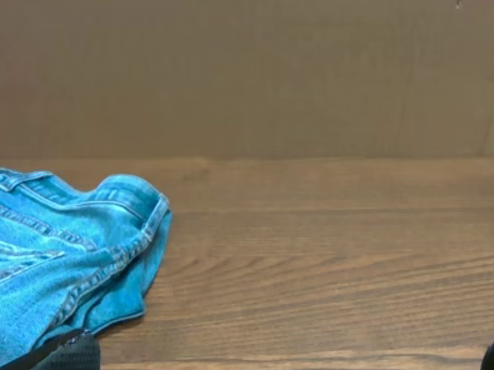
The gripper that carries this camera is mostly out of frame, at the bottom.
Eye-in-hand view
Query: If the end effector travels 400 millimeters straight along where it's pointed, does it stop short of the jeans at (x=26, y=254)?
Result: no
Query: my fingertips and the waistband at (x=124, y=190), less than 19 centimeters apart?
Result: no
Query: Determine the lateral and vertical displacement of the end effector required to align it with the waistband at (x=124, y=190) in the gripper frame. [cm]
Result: Move 15.2 centimeters to the left and 7.3 centimeters down.
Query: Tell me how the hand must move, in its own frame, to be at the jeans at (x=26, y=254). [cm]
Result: In the gripper frame, the offset from the fingertips to the jeans at (x=26, y=254) is 20.2 centimeters to the left, 9.2 centimeters down and 18.8 centimeters forward.
